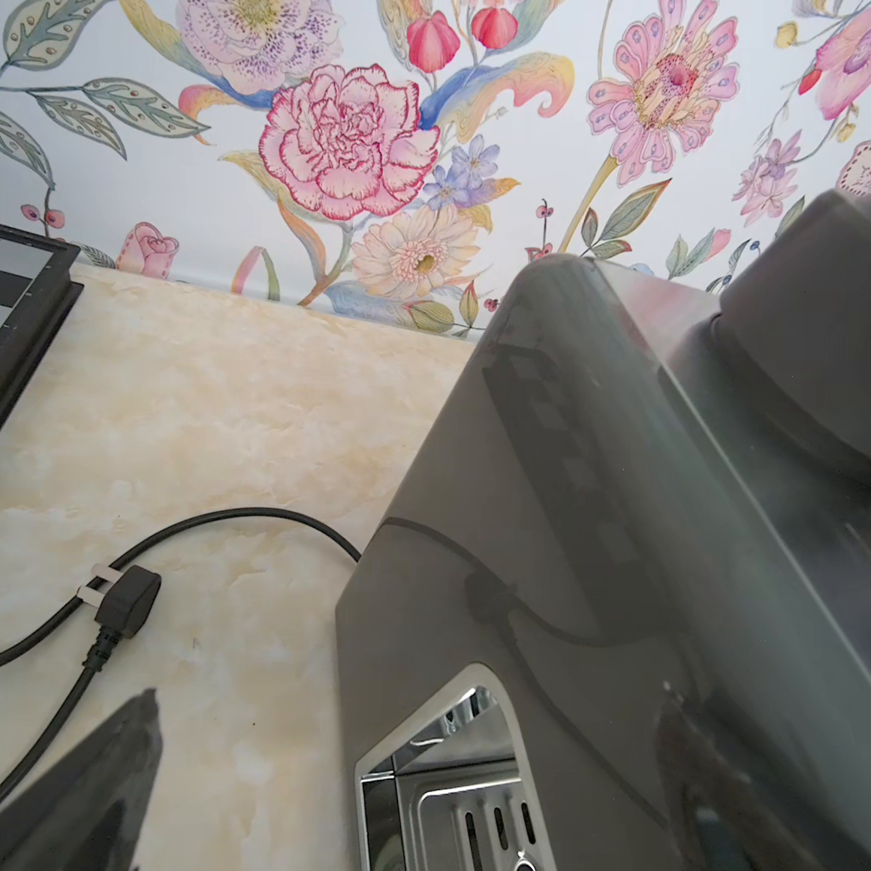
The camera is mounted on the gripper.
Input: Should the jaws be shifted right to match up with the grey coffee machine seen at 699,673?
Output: Yes.
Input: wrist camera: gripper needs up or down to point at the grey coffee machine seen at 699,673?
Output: up
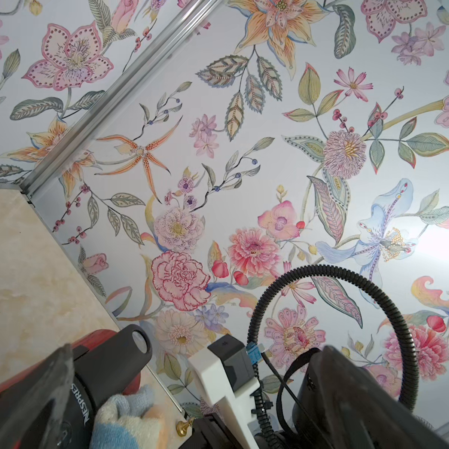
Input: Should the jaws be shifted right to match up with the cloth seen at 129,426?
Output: No.
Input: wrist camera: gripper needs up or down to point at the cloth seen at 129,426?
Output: down
